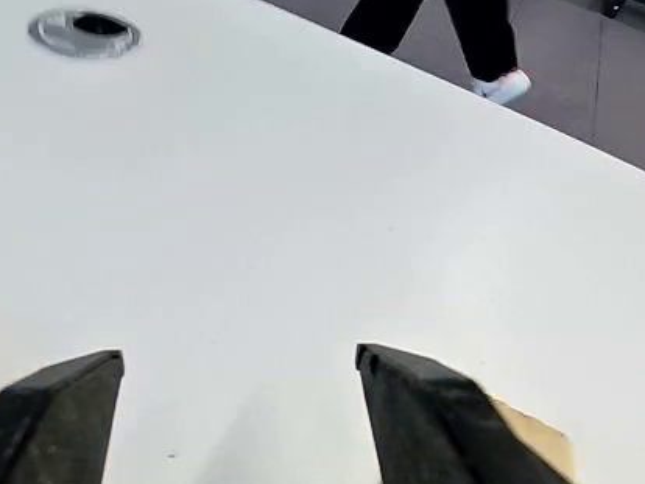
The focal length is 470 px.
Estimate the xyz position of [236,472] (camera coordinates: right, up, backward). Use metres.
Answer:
(-0.026, -0.069, -0.133)

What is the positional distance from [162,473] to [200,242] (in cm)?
9.7

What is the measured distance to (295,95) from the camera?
0.977 ft

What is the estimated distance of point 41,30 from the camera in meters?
0.274

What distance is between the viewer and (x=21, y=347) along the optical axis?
0.139 meters

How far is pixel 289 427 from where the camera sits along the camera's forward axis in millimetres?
148

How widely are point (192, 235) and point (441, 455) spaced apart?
154 millimetres

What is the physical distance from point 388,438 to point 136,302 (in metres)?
0.115

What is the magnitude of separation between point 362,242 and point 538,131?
174 millimetres

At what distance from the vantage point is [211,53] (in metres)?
0.303

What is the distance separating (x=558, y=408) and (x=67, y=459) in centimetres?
18.0

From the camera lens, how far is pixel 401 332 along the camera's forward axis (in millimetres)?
194

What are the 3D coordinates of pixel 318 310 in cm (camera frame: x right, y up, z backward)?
(-0.2, -2.8, -19.0)

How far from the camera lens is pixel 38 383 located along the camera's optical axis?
6.7 cm

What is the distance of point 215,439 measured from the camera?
13.9 cm

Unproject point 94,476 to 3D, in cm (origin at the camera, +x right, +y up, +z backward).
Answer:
(-4.1, -4.2, -7.7)

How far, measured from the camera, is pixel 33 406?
0.061 metres
